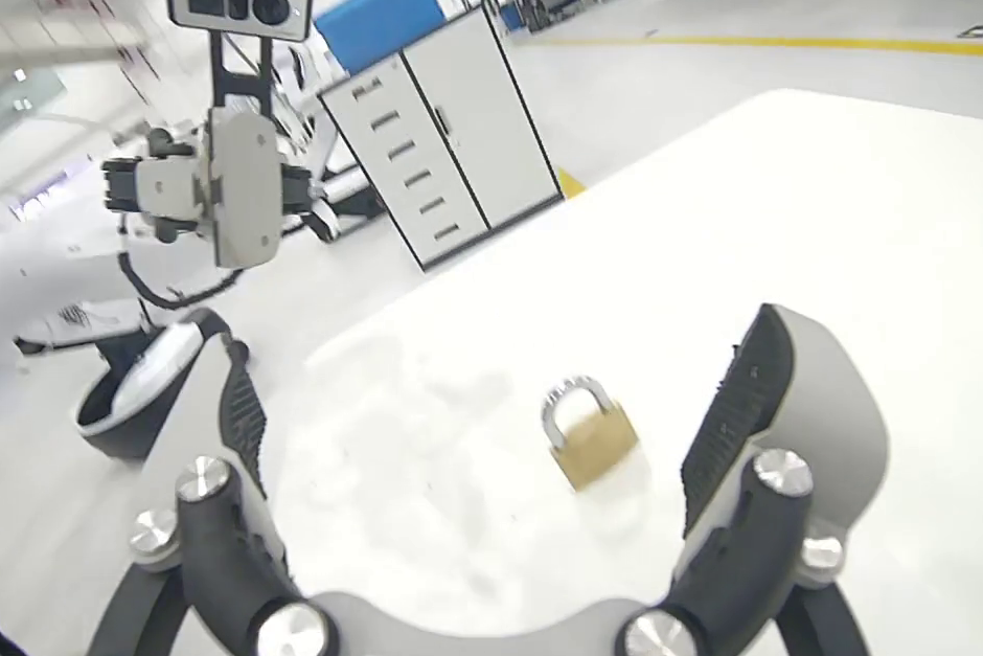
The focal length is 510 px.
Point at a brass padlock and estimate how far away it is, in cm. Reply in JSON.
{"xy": [591, 437], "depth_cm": 25.7}
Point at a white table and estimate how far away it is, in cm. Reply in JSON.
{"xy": [878, 217], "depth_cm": 31.2}
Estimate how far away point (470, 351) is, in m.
0.421
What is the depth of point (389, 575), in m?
0.284
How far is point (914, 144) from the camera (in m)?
0.348
